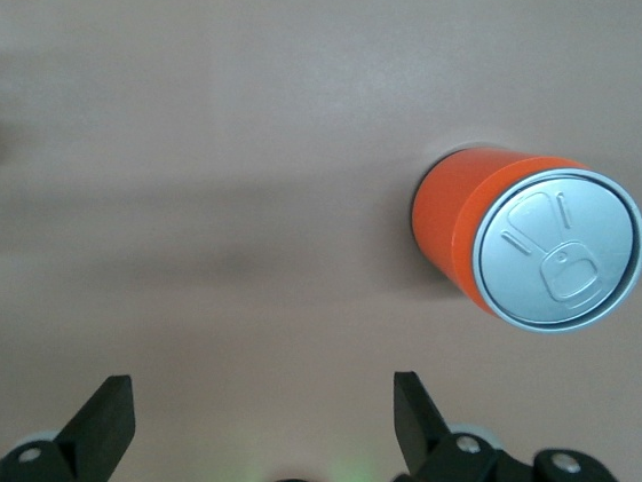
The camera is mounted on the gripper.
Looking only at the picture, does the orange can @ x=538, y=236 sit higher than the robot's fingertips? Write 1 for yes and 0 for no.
1.
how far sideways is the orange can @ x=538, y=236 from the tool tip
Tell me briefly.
About 24.7 centimetres right.
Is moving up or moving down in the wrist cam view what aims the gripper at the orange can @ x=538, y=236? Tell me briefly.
Nudge it up.
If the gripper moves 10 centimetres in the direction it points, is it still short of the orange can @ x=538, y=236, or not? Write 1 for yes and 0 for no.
1
